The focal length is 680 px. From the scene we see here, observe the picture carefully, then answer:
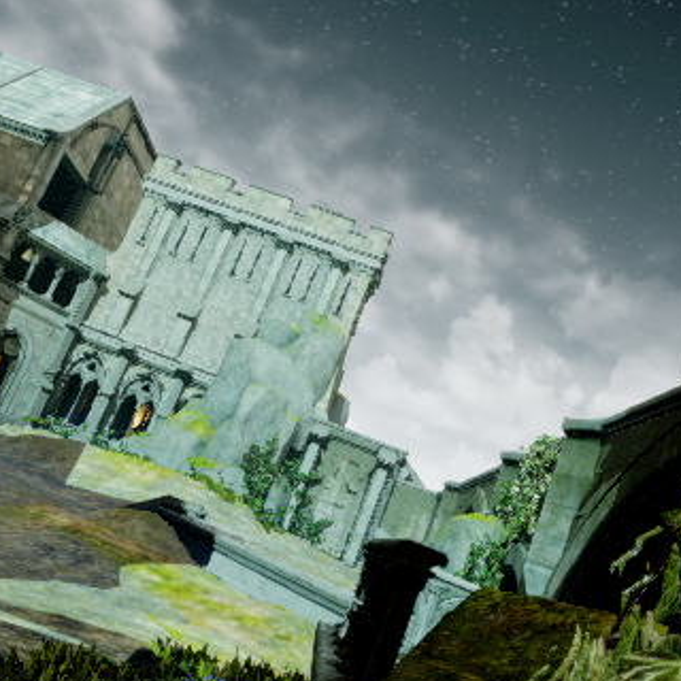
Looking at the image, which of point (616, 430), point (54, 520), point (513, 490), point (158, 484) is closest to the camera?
point (616, 430)

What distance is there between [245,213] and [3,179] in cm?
1276

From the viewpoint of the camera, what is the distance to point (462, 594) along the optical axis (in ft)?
22.4

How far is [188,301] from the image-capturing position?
35759 millimetres

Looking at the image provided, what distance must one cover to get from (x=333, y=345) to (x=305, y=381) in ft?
8.27

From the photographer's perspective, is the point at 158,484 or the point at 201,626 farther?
the point at 158,484

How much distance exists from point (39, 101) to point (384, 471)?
28.0 m

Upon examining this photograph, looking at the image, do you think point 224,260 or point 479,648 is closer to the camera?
point 479,648

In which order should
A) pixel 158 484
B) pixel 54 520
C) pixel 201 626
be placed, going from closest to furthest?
pixel 201 626 < pixel 54 520 < pixel 158 484

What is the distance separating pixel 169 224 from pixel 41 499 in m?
22.8

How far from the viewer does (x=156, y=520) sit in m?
16.4

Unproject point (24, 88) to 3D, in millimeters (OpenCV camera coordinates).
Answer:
(-18358, -14461, 38951)

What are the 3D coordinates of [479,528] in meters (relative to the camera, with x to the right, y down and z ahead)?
(3.45, 4.80, 17.26)

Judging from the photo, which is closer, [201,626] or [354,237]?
[201,626]

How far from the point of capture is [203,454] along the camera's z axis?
104 feet

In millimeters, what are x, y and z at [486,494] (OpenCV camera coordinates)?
(4667, 5095, 22424)

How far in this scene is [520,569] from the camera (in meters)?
15.1

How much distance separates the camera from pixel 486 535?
1703cm

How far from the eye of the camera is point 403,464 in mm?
33518

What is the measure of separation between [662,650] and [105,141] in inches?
1711

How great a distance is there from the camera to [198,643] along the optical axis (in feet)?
29.3

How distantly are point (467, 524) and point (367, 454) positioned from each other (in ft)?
52.5

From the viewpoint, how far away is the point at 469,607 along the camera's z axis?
396 cm
